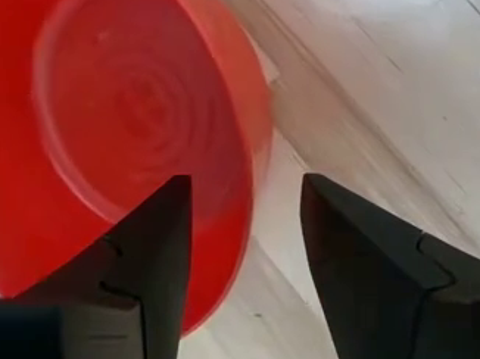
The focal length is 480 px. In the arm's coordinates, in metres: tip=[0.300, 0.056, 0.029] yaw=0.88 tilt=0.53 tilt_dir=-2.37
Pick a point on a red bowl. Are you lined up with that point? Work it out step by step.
Red bowl: at (83, 80)
Where the gripper would land: (313, 152)
Offset right in the picture ≈ -0.080 m
Offset up in the picture ≈ 0.014 m
Picture right, in the arm's axes = (cos(yaw), sin(yaw)) = (cos(0.88), sin(0.88)) = (0.637, 0.771)
Picture up, in the arm's axes = (-sin(yaw), cos(yaw)) = (-0.771, 0.637)
Move = offset right * picture right + offset up * picture up = -0.080 * (0.637, 0.771) + 0.014 * (-0.771, 0.637) = (-0.062, -0.053) m
New position = tip + move = (0.300, 0.056) + (-0.062, -0.053) = (0.238, 0.003) m
Length of the move = sqrt((-0.062)^2 + (-0.053)^2) = 0.082 m
Lined up (within 0.02 m)? 0.082 >= 0.02, so no
